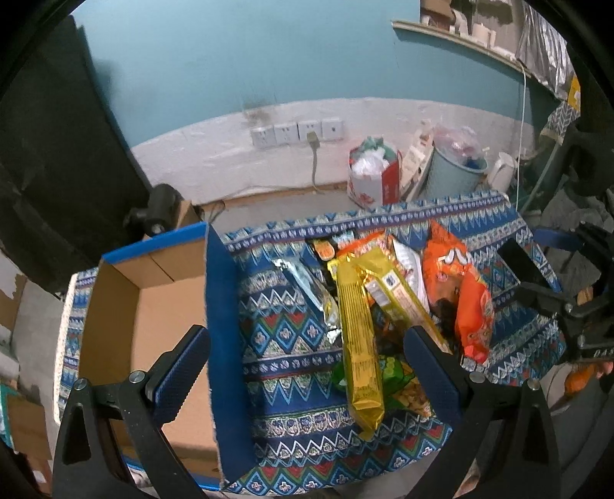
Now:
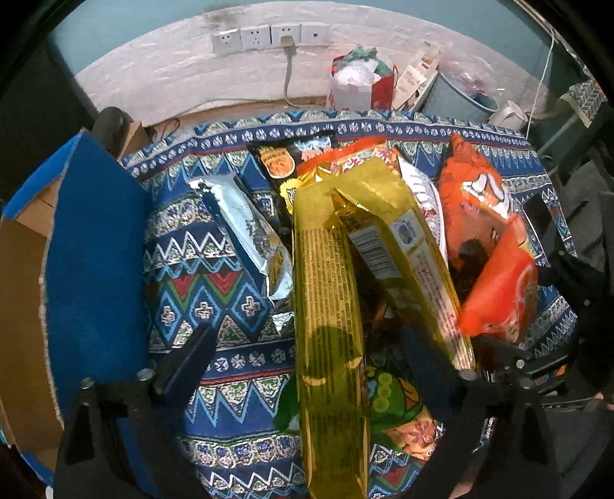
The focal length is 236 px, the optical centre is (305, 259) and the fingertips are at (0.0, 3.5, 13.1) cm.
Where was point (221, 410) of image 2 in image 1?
[294, 392]
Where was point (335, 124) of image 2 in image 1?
[356, 222]
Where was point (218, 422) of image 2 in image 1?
[291, 400]
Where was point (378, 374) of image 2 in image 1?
[387, 357]
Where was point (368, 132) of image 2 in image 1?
[376, 224]
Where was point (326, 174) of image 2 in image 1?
[352, 257]
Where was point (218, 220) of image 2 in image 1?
[293, 284]
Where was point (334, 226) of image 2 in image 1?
[358, 282]
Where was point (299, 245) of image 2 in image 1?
[341, 292]
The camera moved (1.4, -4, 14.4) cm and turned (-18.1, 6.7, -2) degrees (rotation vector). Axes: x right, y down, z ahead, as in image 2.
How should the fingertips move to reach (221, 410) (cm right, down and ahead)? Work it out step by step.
In image 1: (294, 392)
Lens distortion: too large to triangulate
Depth by eye ≈ 14.5 cm
Right of the camera ≈ -6.4 cm
Down from the camera ≈ 11.6 cm
Offset = (right, down, depth) - fingertips = (-6.4, 11.6, 14.5) - (0.0, 3.5, 13.1) = (-6.4, 8.1, 1.4) cm
If I closed now, would that point be between the fingertips? no
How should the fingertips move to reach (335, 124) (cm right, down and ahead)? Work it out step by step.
In image 1: (356, 222)
Lens distortion: too large to triangulate
Depth by eye ≈ 22.1 cm
Right of the camera ≈ 3.2 cm
Down from the camera ≈ -14.3 cm
Offset = (right, down, depth) - fingertips = (3.2, -14.3, 22.1) - (0.0, 3.5, 13.1) = (3.2, -17.8, 9.0) cm
If I closed now, would that point be between the fingertips? no
